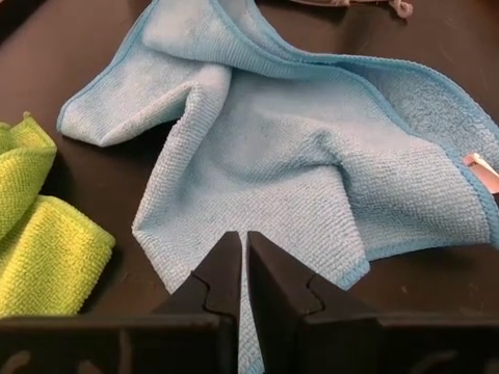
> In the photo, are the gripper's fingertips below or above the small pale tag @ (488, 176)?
Below.
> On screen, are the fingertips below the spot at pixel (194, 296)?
No.
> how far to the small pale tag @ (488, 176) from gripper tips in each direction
Right: 11.2 centimetres, up: 1.1 centimetres and forward: 4.4 centimetres.
